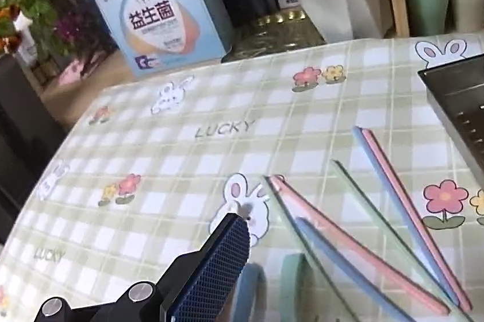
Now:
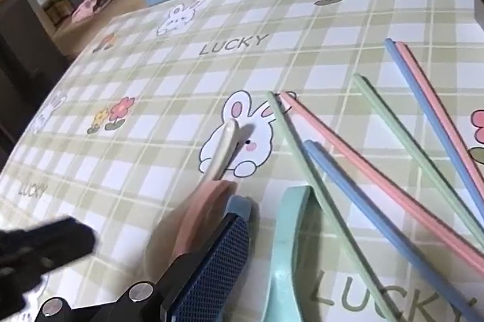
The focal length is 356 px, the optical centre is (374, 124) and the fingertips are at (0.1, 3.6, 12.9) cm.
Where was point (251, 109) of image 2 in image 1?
[248, 190]
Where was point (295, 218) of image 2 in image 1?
[293, 278]
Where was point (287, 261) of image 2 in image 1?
[291, 309]
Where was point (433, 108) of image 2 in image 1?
[393, 186]
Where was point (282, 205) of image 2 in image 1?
[283, 268]
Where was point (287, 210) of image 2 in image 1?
[287, 272]
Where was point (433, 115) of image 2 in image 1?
[393, 192]
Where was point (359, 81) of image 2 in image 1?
[334, 165]
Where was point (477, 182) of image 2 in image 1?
[428, 243]
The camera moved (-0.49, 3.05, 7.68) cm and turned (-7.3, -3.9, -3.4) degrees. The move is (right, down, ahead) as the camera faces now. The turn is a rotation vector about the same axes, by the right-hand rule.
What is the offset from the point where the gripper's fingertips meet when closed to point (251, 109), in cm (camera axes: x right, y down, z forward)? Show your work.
Match in image 1: (248, 190)
Lens distortion: too large to triangulate
Depth ≈ 30.6 cm
Right of the camera ≈ -11.1 cm
Down from the camera ≈ -1.4 cm
From the fingertips = (right, down, depth) - fingertips = (-11.1, -1.4, 30.6) - (0.1, 3.6, 12.9) = (-11.2, -5.0, 17.7) cm
Is that point where the fingertips would close? no
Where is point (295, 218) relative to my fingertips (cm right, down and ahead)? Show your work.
Match in image 1: (293, 278)
Lens distortion: too large to triangulate
Depth ≈ 21.0 cm
Right of the camera ≈ -4.9 cm
Down from the camera ≈ 5.8 cm
From the fingertips = (right, down, depth) - fingertips = (-4.9, 5.8, 21.0) - (0.1, 3.6, 12.9) = (-5.0, 2.2, 8.1) cm
Is that point where the fingertips would close? no
